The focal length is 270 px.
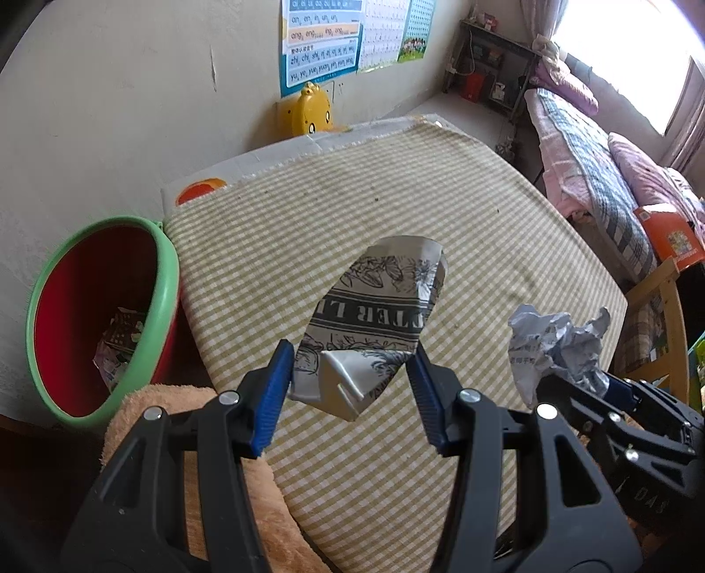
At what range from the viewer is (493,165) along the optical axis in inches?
15.60

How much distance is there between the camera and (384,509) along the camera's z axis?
14.6 centimetres

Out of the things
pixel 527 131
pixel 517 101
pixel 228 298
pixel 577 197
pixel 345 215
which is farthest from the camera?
pixel 517 101

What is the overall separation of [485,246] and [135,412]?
364mm

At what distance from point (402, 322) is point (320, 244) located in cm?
17.3

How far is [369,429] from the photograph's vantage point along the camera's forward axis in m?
0.18

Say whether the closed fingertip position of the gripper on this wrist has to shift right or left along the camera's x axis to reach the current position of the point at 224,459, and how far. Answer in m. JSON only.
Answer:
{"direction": "left", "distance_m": 0.030}

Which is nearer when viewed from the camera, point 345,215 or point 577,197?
point 345,215

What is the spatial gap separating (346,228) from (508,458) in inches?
10.99

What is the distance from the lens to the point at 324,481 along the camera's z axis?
0.16 m

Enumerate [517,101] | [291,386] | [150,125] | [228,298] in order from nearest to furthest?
[291,386], [228,298], [150,125], [517,101]

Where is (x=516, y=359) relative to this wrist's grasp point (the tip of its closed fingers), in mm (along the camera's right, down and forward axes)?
(96, 13, 1)

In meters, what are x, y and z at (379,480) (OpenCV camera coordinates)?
(0.021, 0.151, 0.161)

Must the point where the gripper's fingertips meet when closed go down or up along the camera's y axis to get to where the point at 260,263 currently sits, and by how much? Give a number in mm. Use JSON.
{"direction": "up", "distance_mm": 48}

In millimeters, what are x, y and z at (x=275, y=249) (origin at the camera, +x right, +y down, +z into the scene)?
(-74, -28, 258)

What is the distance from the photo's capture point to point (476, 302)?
252 mm

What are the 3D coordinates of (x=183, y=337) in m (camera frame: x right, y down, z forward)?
(-0.154, 0.055, 0.212)

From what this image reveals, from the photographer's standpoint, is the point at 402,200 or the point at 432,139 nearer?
the point at 402,200

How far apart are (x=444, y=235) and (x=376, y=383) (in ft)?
0.77

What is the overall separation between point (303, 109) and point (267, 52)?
0.18 m

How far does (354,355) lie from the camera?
0.10 metres

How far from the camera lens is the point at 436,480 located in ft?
0.53

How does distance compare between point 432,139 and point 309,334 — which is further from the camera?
point 432,139

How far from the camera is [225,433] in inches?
2.35

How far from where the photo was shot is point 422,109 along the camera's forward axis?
4.963ft

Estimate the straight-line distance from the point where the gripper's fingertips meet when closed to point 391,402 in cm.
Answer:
9.5

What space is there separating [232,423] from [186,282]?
202mm
